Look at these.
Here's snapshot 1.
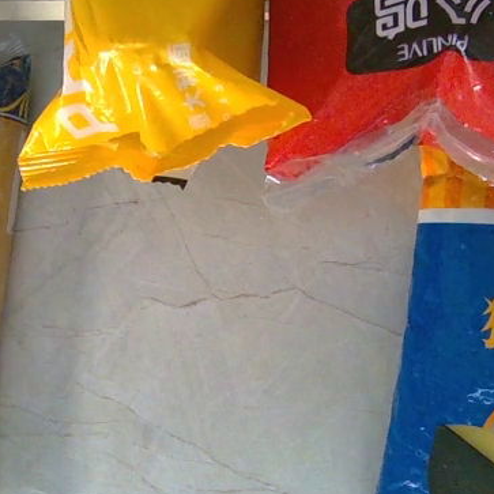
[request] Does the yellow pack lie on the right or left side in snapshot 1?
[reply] left
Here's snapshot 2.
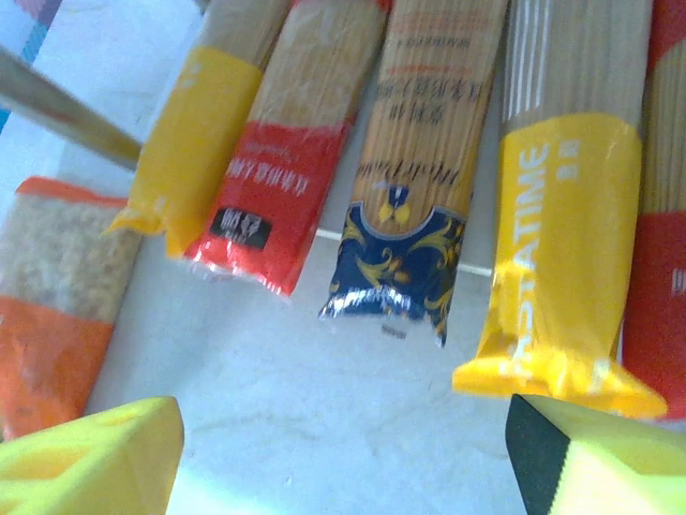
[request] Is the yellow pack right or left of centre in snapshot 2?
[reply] left
